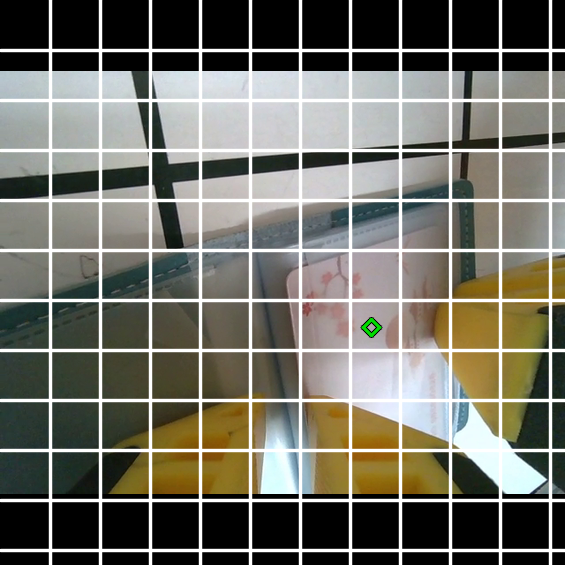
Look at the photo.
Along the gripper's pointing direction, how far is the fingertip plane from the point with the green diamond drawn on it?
approx. 1.5 cm

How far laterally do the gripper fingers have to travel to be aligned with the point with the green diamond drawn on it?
2.4 cm right

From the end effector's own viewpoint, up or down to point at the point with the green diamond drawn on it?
up

